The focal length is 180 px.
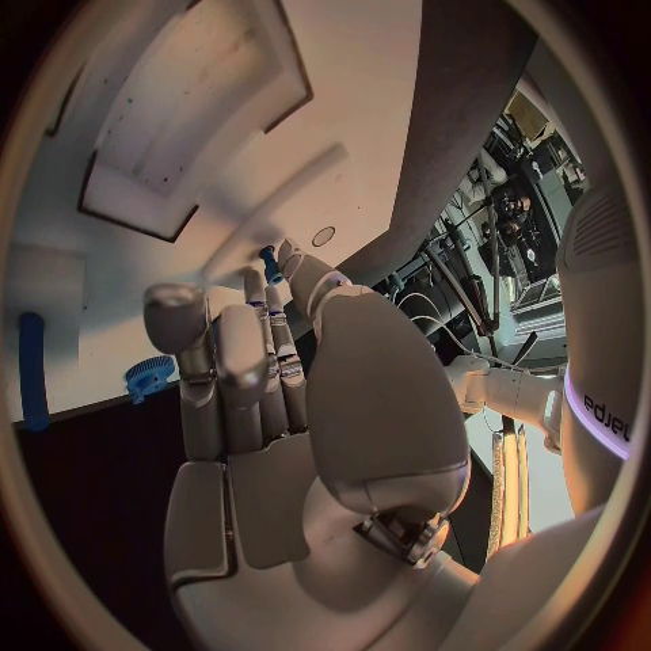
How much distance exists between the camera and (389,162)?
0.110 m

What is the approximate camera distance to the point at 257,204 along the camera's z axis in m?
0.088

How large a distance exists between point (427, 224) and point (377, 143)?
31.3cm

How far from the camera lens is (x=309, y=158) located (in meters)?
0.079

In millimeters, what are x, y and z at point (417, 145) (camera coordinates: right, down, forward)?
(79, -116, 107)

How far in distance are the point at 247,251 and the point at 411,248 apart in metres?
0.455

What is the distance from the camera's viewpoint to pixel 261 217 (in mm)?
94

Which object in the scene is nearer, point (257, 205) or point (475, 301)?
point (257, 205)

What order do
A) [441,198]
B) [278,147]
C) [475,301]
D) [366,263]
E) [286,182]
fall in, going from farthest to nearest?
[475,301], [366,263], [441,198], [286,182], [278,147]

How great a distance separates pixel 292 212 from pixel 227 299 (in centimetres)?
8.6

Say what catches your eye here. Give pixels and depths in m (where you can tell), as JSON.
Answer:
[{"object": "board", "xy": [353, 82]}, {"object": "small blue peg", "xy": [270, 259], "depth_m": 0.117}, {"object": "gear", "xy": [151, 373]}]

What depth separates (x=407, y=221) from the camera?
0.815ft

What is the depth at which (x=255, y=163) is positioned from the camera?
2.63 inches

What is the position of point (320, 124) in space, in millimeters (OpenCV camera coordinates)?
(0, -75, 65)

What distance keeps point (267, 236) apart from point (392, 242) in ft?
0.861

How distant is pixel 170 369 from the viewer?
16.7cm

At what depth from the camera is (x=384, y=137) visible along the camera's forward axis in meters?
0.087

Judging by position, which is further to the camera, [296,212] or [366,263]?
[366,263]
